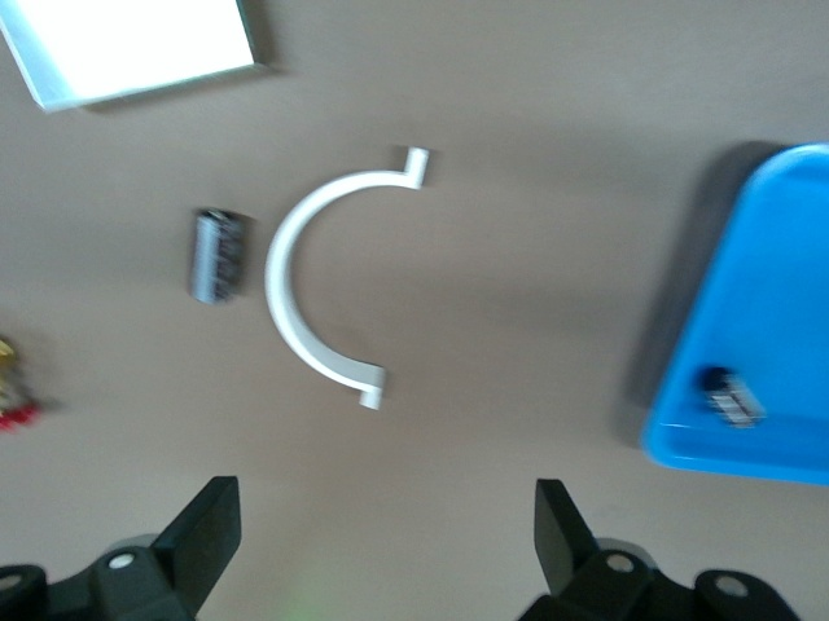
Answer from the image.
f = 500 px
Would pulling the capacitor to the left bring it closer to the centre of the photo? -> no
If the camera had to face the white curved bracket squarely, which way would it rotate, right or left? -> left
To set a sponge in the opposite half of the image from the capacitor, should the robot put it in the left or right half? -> right
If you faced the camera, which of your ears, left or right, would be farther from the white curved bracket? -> left
